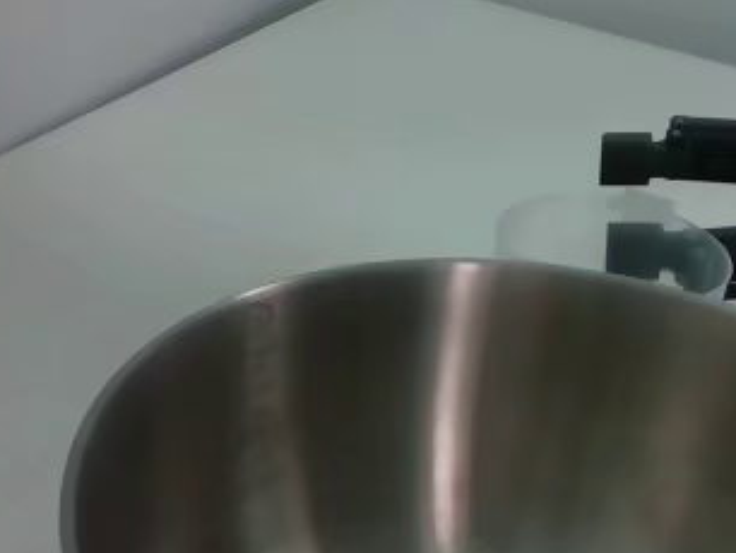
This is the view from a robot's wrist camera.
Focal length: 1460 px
Q: 1000 millimetres: is the surface at x=30, y=188 farther than that from the camera?
A: no
Q: i need the depth for the surface at x=227, y=253
Roughly is fine.
A: approximately 564 millimetres
Q: Camera-to-surface at x=342, y=453 range? Roughly is fine.
A: approximately 381 millimetres
Q: I'm wondering how far the surface at x=236, y=248 is from the surface at x=227, y=253. Roughly is fine.
A: approximately 6 millimetres
Q: Measure how much further back the surface at x=78, y=212 is relative to the surface at x=722, y=335. Roughly is fine.
A: approximately 195 millimetres
